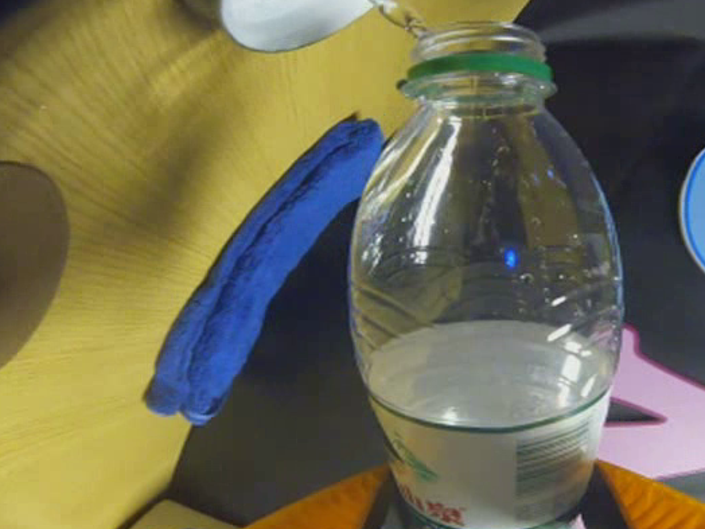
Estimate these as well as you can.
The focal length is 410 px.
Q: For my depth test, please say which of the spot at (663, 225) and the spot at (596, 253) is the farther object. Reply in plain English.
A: the spot at (663, 225)
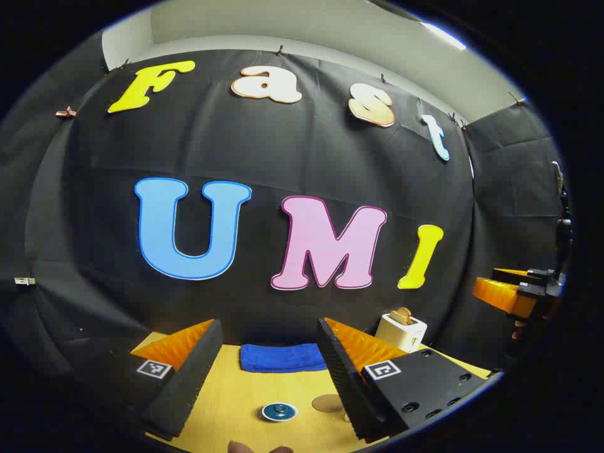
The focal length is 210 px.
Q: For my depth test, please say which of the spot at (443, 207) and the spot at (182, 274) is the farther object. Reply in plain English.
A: the spot at (443, 207)
